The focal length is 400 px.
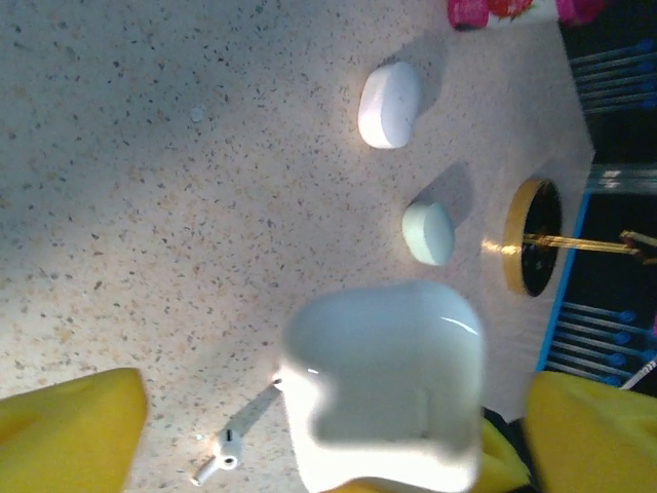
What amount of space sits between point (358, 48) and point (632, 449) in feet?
0.895

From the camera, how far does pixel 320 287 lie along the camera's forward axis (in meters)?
0.276

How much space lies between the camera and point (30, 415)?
69mm

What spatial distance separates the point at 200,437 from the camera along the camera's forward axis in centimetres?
22.4

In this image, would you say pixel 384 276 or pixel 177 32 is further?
pixel 384 276

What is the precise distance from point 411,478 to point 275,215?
0.172 meters

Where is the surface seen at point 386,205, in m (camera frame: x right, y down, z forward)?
(0.046, -0.032, 0.316)

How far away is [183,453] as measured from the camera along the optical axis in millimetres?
218

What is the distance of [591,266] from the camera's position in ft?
2.331

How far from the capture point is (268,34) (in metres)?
0.224

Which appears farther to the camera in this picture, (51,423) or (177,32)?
(177,32)

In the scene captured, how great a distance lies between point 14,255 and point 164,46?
0.112 metres

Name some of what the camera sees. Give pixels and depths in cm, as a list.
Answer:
- pale green case (428,231): 31.7 cm
- white case (390,103): 26.6 cm
- tiny white earbud (221,456): 22.1 cm

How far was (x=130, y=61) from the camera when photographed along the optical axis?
0.581ft

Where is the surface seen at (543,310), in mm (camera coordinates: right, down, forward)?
(336, 101, 621)

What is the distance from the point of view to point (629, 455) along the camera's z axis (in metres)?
0.061

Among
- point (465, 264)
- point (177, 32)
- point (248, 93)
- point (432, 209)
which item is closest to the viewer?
point (177, 32)

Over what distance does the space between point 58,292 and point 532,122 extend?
532 millimetres
